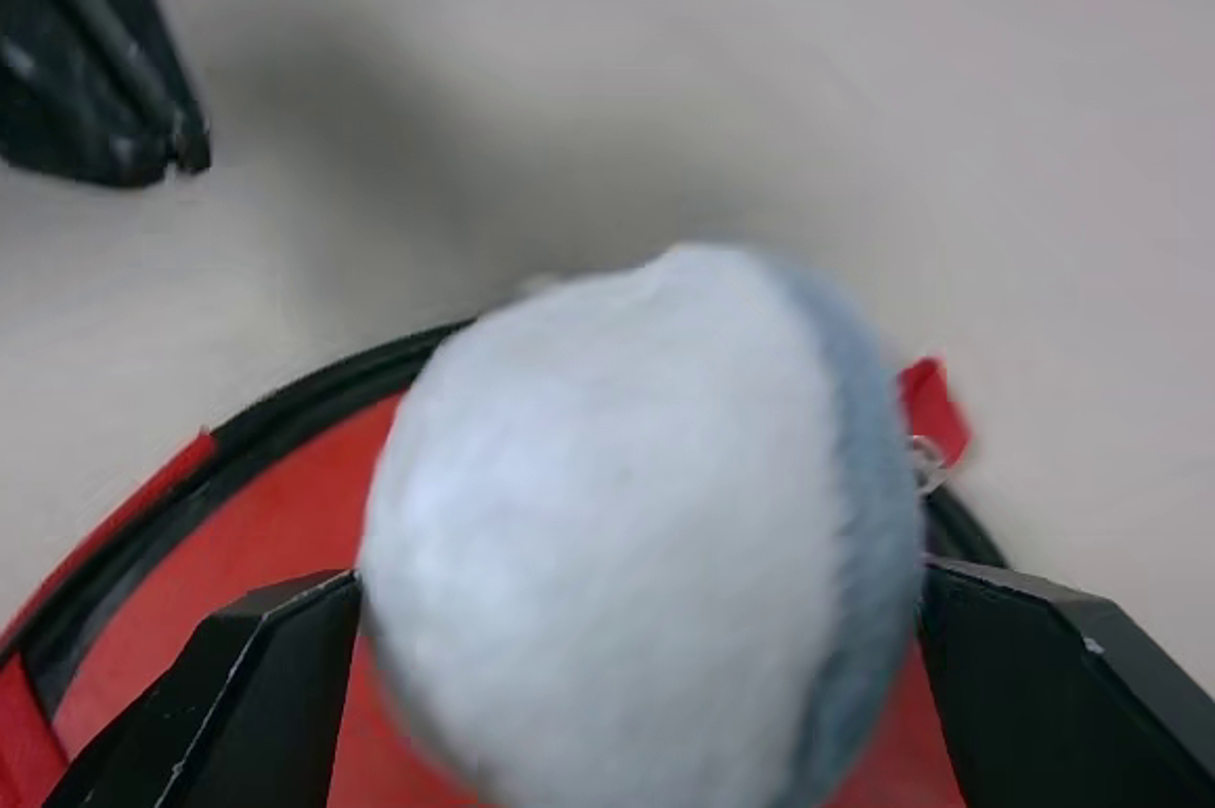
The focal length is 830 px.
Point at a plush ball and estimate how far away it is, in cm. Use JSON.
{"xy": [629, 543], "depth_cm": 7.9}
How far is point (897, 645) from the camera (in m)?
0.09
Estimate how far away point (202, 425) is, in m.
0.18
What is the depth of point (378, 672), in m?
0.10
